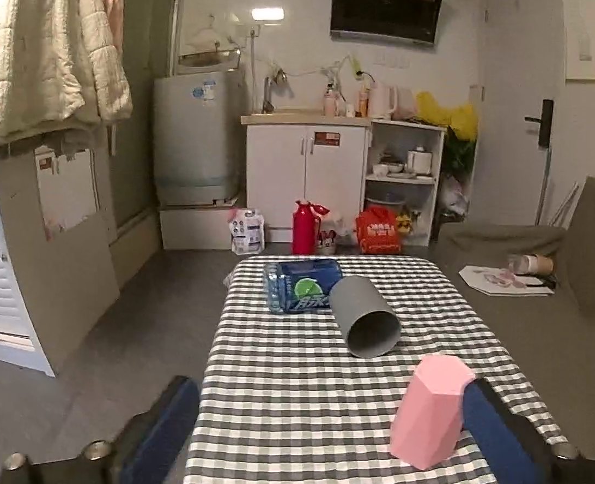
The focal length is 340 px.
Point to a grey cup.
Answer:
(363, 317)

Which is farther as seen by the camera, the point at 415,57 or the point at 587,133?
the point at 415,57

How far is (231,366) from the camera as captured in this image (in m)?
0.38

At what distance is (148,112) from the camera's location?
180.9 cm

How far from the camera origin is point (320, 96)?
218.5cm

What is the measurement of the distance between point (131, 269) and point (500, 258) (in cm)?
177.6

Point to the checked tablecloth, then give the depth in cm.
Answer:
(310,437), 28.0 cm

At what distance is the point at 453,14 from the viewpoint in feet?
6.13

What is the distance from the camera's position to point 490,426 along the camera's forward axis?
7.5cm

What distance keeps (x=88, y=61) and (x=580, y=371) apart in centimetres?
168.5

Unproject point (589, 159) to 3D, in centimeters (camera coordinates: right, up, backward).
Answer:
(118.0, 40.0, -96.4)

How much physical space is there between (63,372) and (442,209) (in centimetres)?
241.5

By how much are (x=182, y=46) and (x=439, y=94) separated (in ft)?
6.17

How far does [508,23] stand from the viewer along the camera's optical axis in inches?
57.36

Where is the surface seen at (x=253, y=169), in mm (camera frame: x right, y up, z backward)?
(-271, 440, -1991)

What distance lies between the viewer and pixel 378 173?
207.6 centimetres

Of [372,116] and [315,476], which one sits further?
[372,116]

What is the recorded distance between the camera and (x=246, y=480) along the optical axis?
0.23 m

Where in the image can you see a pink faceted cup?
(431, 411)

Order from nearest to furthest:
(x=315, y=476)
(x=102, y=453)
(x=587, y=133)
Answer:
(x=102, y=453) < (x=315, y=476) < (x=587, y=133)
